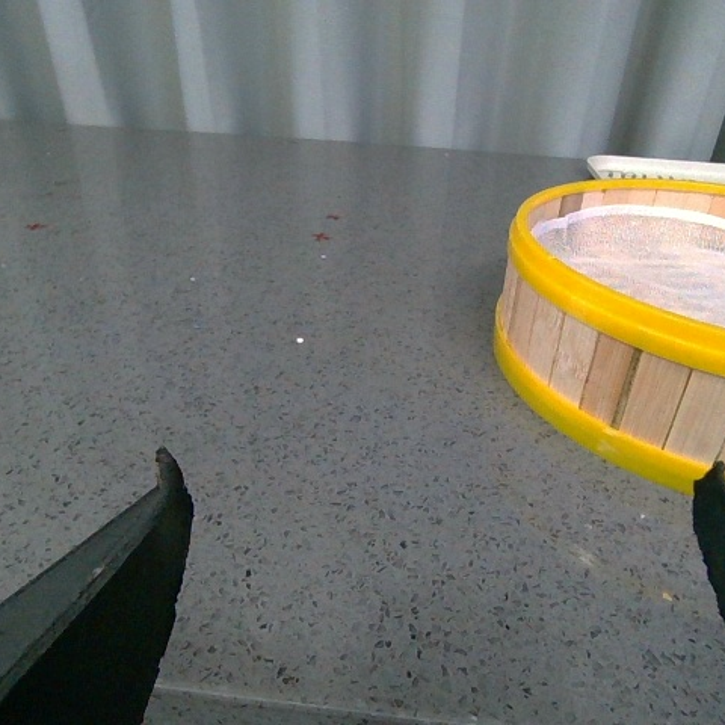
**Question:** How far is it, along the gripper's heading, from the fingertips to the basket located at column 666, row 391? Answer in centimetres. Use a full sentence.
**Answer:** The axial distance from the jaws to the basket located at column 666, row 391 is 10.9 centimetres.

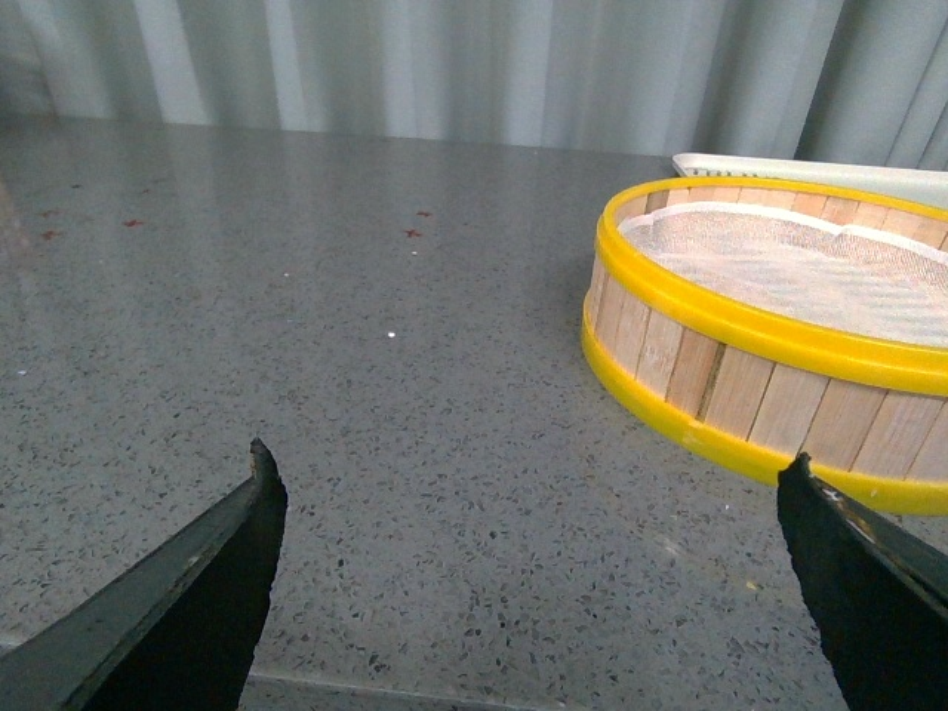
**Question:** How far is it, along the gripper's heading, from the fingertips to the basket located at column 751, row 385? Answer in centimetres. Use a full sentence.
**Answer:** The axial distance from the jaws to the basket located at column 751, row 385 is 10.9 centimetres.

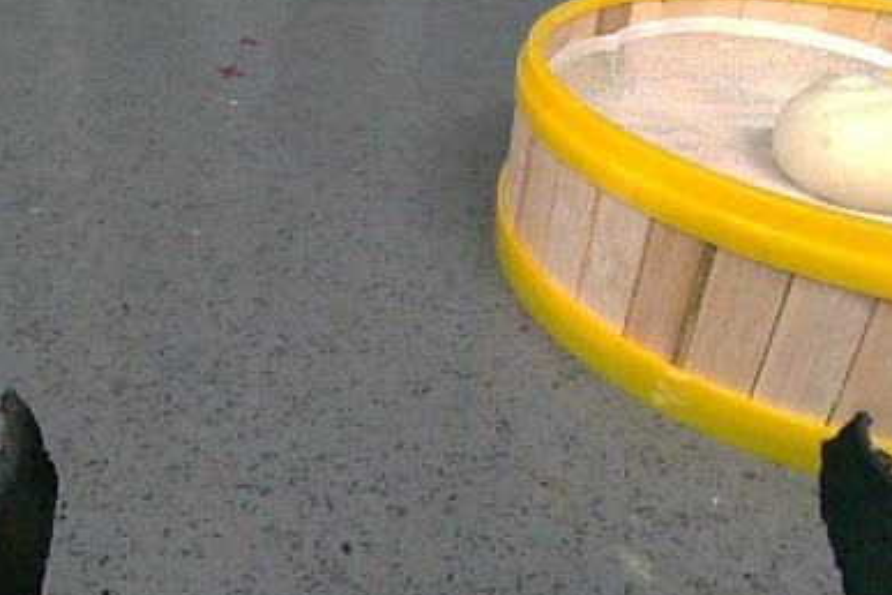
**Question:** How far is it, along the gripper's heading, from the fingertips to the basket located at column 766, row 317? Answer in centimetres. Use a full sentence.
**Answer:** The axial distance from the jaws to the basket located at column 766, row 317 is 10.5 centimetres.

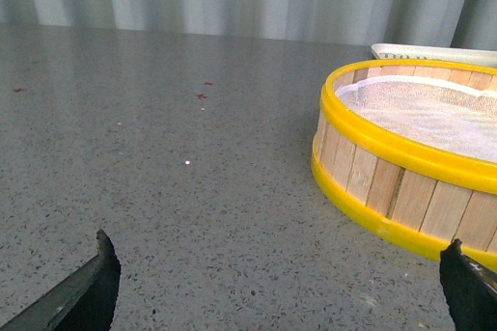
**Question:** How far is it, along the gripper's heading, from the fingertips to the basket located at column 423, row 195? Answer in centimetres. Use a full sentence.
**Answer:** The axial distance from the jaws to the basket located at column 423, row 195 is 10.8 centimetres.

